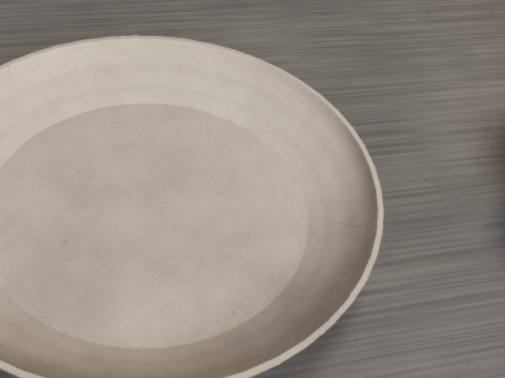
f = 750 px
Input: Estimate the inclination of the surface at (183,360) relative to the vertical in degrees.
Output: 66 degrees
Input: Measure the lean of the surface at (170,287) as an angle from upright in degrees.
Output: 90 degrees
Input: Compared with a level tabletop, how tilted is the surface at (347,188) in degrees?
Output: 32 degrees
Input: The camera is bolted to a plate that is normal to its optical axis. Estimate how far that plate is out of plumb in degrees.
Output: 47 degrees
